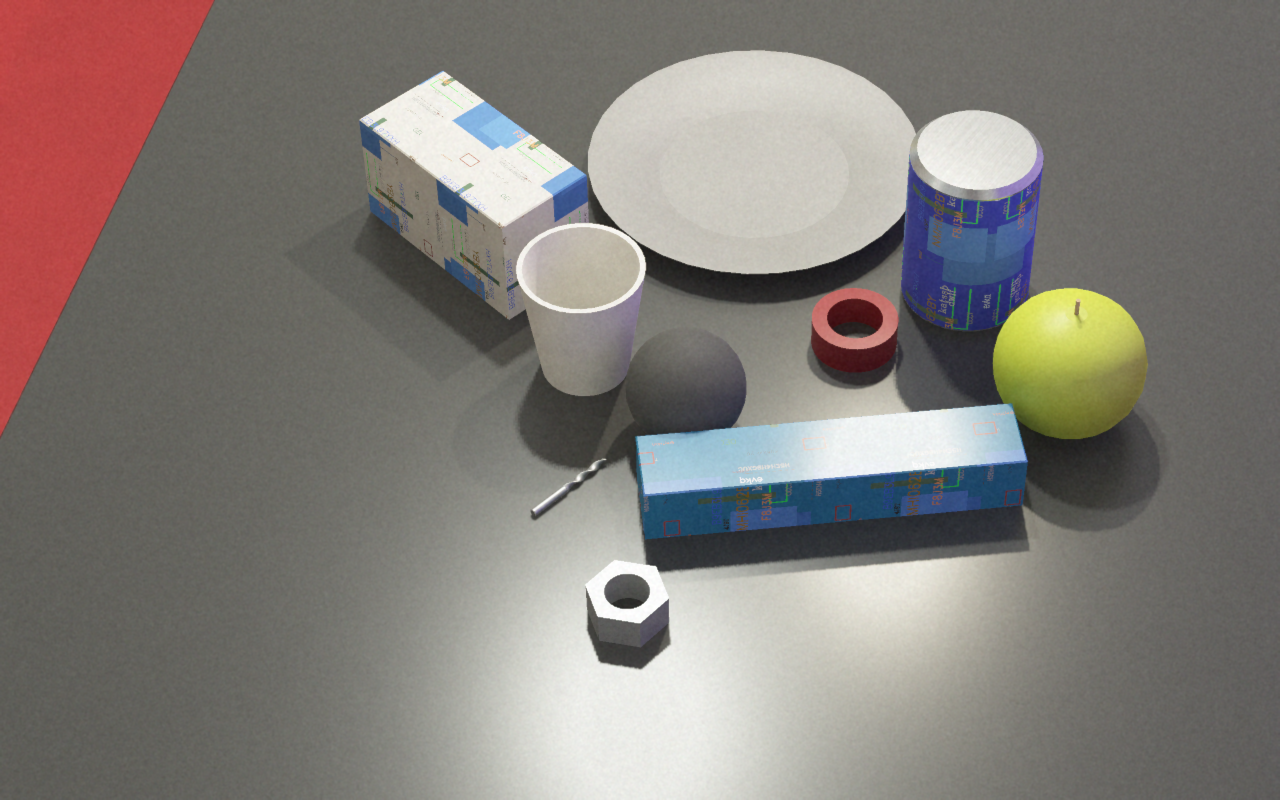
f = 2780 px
Width-wise, the cup at pixel (582, 282) comes in at 0.2 ft.
A straight line from the cup at pixel (582, 282) to the nut at pixel (622, 587) would be 0.7 ft long.
Seen from the camera, the cup at pixel (582, 282) lies at a depth of 5.2 ft.
Measured end to end, the cup at pixel (582, 282) is approximately 0.3 ft.
Going straight from the box at pixel (467, 185) to the roll of tape at pixel (854, 348) covers 0.8 ft.
